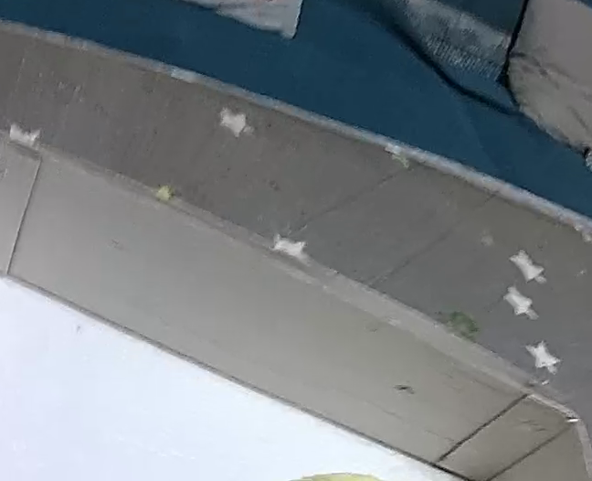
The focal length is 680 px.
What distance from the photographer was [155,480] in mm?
236

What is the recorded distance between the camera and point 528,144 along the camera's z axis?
1.62 meters

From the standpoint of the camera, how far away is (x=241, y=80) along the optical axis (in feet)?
3.93

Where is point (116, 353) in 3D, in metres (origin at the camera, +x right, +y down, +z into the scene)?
(-0.073, 0.044, 0.266)

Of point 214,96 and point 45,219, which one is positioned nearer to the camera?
point 45,219

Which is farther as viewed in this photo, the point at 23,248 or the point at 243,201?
the point at 243,201

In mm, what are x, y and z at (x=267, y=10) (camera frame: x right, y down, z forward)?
(-66, -487, 1379)

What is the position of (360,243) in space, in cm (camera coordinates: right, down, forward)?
(3.8, 0.2, 40.5)

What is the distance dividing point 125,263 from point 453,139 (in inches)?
49.09

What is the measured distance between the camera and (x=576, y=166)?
1.67 m

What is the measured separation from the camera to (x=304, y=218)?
399 millimetres

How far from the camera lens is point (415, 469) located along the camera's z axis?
0.964 feet

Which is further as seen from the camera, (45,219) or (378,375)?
(378,375)

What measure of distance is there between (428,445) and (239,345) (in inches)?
3.85

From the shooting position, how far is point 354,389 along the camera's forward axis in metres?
0.28

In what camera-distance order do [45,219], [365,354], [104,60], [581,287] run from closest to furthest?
[45,219] < [365,354] < [104,60] < [581,287]

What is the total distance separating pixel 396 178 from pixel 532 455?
24.8cm

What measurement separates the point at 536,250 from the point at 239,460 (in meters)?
0.34

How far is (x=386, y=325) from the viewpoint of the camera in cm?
25.4

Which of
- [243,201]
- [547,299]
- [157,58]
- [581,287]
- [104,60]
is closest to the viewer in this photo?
[243,201]

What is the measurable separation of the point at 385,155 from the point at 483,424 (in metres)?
0.27

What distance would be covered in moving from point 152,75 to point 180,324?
22.8cm

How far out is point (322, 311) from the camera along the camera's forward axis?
0.26 metres
